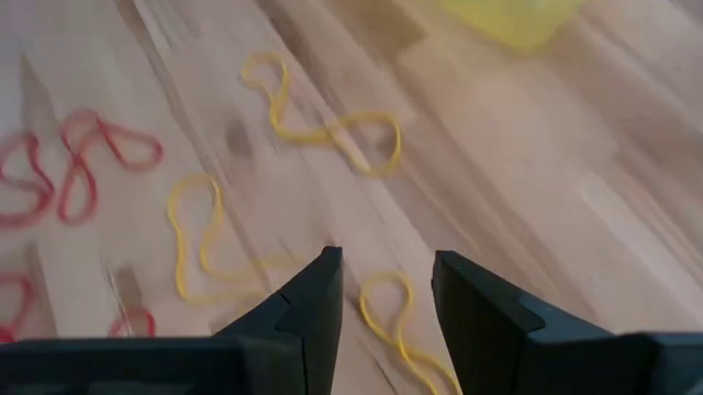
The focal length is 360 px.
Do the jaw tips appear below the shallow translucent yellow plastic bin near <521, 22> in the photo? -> Yes.
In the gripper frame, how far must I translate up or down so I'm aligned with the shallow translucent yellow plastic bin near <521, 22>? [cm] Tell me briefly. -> It's 8.3 centimetres up.
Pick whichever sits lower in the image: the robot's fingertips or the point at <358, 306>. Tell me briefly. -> The point at <358, 306> is lower in the image.
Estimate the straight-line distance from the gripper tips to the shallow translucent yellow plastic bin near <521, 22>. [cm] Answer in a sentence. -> The shallow translucent yellow plastic bin near <521, 22> is located 21.2 centimetres from the end effector's fingertips.
